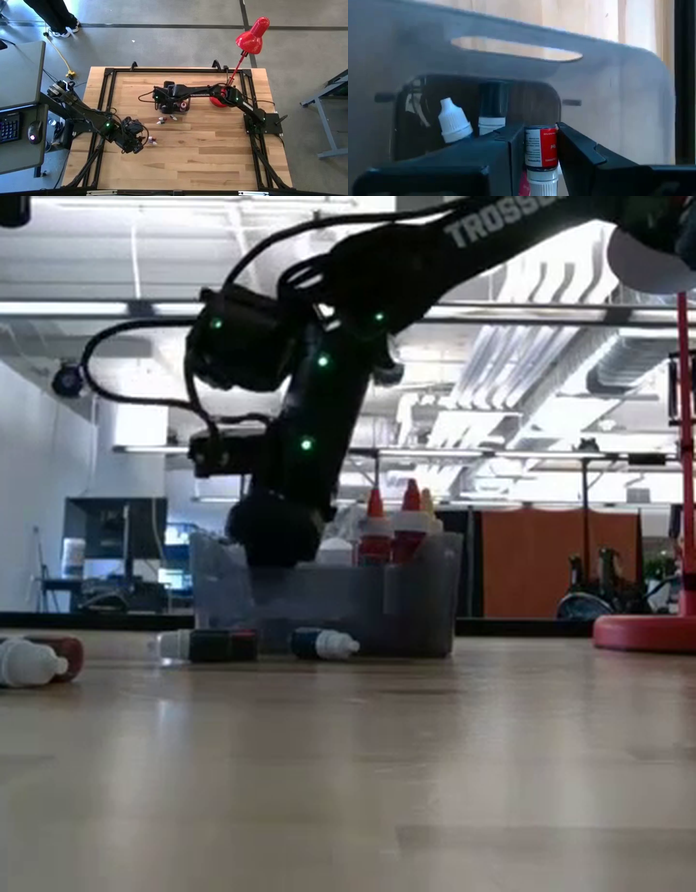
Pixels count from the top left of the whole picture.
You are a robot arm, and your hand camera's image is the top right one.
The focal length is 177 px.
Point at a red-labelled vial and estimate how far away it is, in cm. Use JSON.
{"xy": [541, 155], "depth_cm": 8.5}
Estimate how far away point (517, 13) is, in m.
0.136
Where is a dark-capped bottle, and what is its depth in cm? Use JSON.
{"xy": [492, 106], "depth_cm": 10.9}
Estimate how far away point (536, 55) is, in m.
0.143
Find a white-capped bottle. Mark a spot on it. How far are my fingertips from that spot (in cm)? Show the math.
Where the fingertips would meet: pixel (542, 128), depth: about 10.9 cm
White-capped bottle: pixel (453, 121), depth: about 10.7 cm
Ahead = object depth - fingertip depth = 10.7 - 10.9 = -0.2 cm
Right of the fingertips: about -5.4 cm
Down from the fingertips: about -0.5 cm
Distance = sqrt(ahead^2 + right^2 + down^2) = sqrt((-0.2)^2 + (-5.4)^2 + (-0.5)^2) = 5.4 cm
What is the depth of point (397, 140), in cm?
10.8
